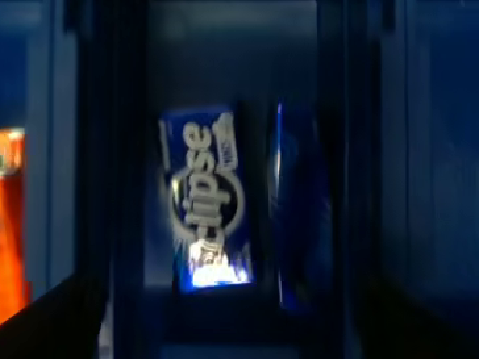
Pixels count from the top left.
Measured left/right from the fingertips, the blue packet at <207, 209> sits 0.5 inches to the left.
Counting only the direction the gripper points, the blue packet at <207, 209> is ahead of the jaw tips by 2.6 inches.
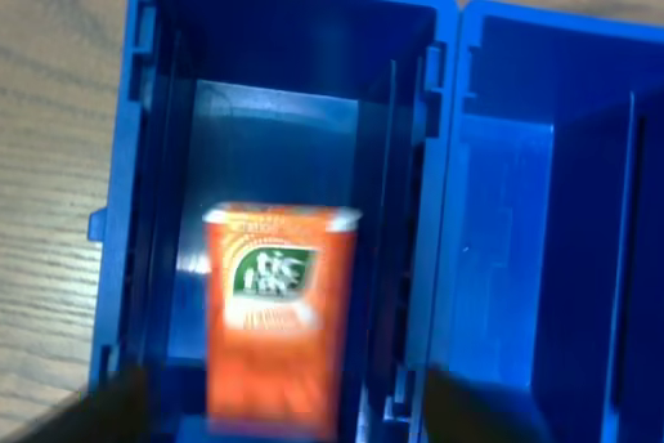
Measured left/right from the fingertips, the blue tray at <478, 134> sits 3.6 inches to the right.
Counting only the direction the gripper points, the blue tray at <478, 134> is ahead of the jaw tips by 5.5 inches.
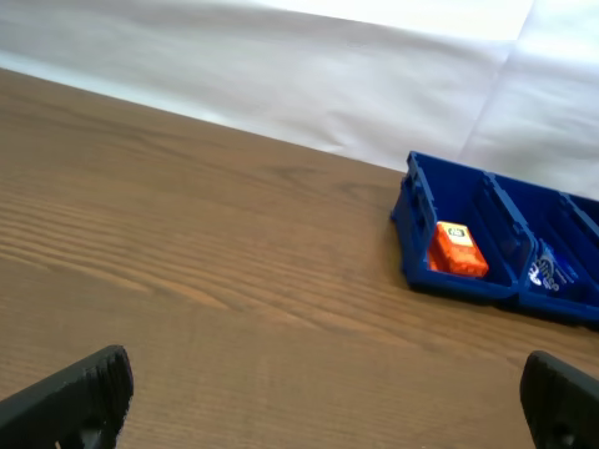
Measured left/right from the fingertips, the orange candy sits 4.5 inches to the right.
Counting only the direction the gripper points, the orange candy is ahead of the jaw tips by 10.5 inches.
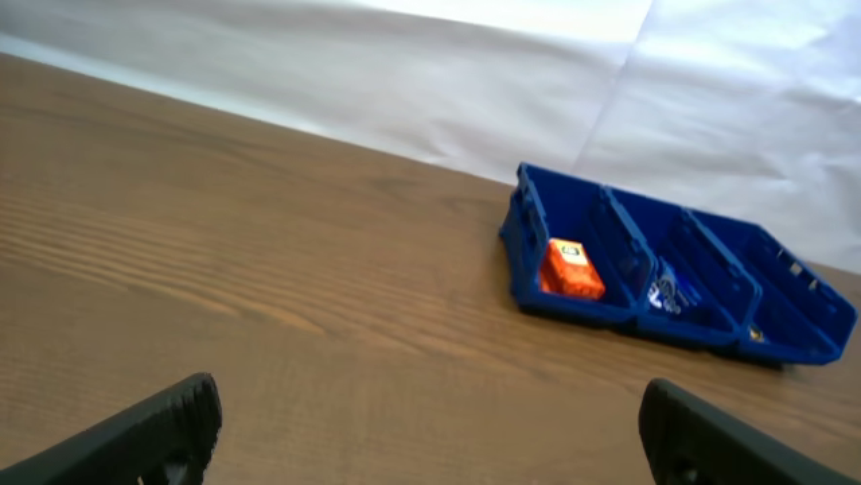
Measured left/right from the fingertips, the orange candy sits 4.5 inches to the right.
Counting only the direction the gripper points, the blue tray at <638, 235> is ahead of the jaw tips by 11.7 inches.
